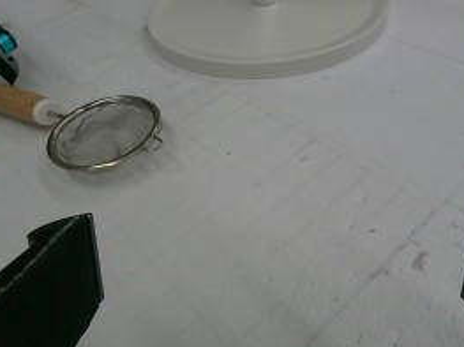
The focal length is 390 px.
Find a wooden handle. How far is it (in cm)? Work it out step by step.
Location: (18, 103)
Edges: (6, 114), (13, 87)
Span in pixels = sqrt((13 - 6)^2 + (114 - 87)^2) = 28 px
Physical span ≈ 1.9 cm
Depth = focal length * physical span / span in pixels = 390 * 1.9 / 28 = 26.5 cm
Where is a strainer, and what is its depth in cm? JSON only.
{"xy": [103, 132], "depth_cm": 25.1}
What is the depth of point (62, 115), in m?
0.27
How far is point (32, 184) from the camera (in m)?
0.23
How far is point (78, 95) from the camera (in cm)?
28.4
